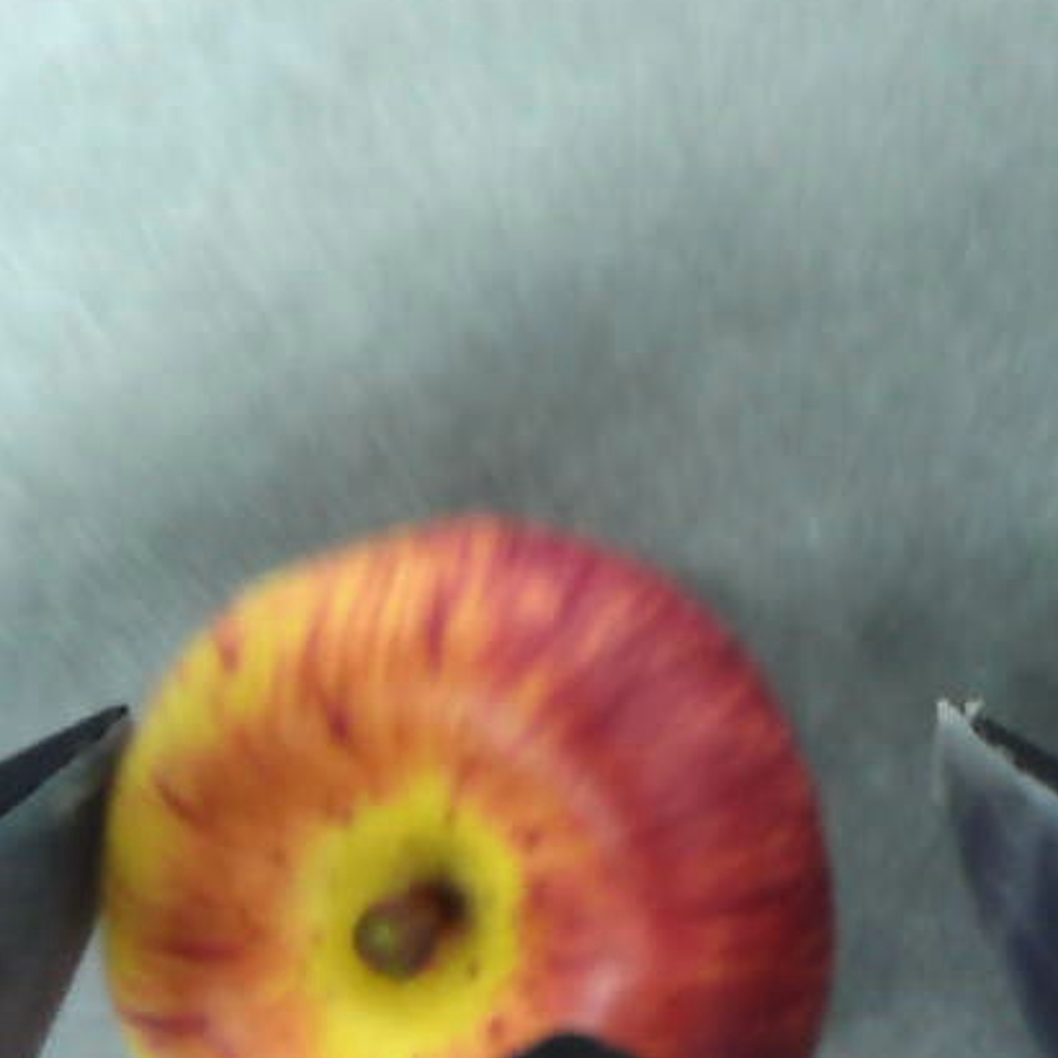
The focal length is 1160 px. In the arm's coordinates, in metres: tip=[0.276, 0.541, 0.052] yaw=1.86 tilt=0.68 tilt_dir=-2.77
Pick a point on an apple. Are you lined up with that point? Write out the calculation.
Apple: pixel (482, 853)
Where the gripper would land if lowered vertically: (552, 737)
Offset right in the picture ≈ -0.004 m
Offset up in the picture ≈ -0.013 m
Picture right, in the arm's axes = (cos(yaw), sin(yaw)) = (cos(1.86), sin(1.86)) = (-0.285, 0.958)
Picture up, in the arm's axes = (-sin(yaw), cos(yaw)) = (-0.958, -0.285)
Move = offset right × picture right + offset up × picture up = -0.004 × (-0.285, 0.958) + (-0.013) × (-0.958, -0.285) = (0.014, 0.000) m
Goal = tip + move = (0.276, 0.541) + (0.014, 0.000) = (0.290, 0.541) m
Distance to move = √(0.014² + 0.000²) = 0.014 m
Lined up (within 0.02 m)? 0.014 < 0.02, so yes
